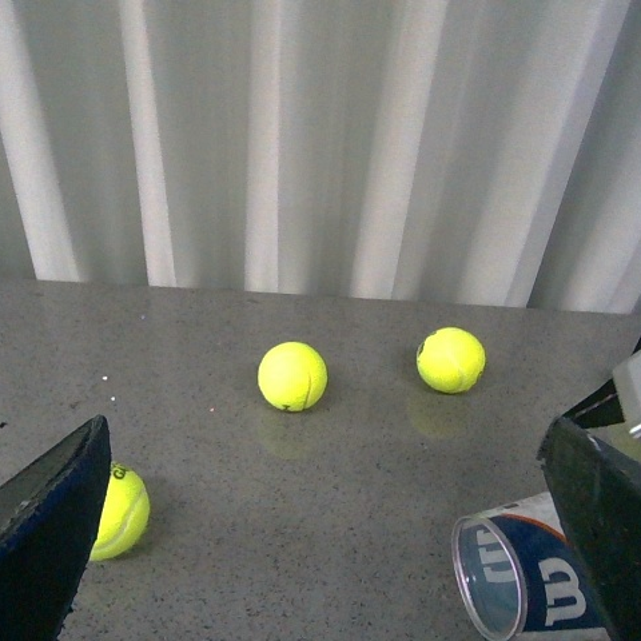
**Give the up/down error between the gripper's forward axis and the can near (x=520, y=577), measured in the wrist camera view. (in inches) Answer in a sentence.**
From the hand camera's perspective, the can near (x=520, y=577) is offset from the gripper centerline by 7.5in down.

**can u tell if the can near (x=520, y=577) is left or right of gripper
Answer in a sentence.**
With respect to the fingers, the can near (x=520, y=577) is located on the right.

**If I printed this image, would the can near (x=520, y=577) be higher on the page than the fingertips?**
No.

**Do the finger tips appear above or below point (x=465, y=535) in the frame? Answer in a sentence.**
The finger tips appear above point (x=465, y=535) in the frame.

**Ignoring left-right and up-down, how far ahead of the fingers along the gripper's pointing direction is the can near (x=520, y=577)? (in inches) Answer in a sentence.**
The gripper's remaining advance to be level with the can near (x=520, y=577) is 4.0in.

